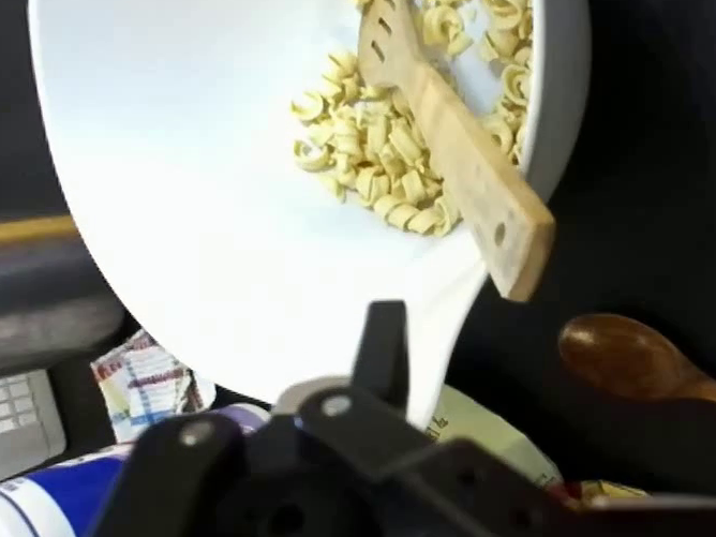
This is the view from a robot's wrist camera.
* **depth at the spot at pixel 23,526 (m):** 0.444
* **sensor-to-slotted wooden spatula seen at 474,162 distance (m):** 0.246
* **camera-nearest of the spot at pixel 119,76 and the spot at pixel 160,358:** spot at pixel 119,76
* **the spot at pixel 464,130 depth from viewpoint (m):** 0.261
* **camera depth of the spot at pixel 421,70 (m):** 0.330
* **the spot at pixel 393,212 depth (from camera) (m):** 0.426
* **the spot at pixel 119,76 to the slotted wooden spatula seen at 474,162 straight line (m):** 0.245
